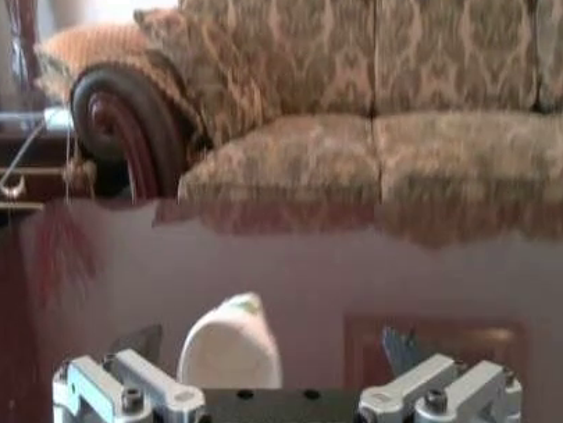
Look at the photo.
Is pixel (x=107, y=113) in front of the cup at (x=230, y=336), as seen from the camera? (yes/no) no
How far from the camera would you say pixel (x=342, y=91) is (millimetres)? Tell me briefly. The range from the camera to pixel (x=342, y=91) is 1707 mm.
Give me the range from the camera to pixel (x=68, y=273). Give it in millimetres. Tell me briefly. The camera is separated from pixel (x=68, y=273) by 614 mm.
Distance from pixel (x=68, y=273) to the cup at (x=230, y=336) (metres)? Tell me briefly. Pixel (x=68, y=273) lies at a distance from the cup at (x=230, y=336) of about 0.392 m.
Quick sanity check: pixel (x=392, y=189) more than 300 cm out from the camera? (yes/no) no
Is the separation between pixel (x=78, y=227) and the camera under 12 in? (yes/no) no
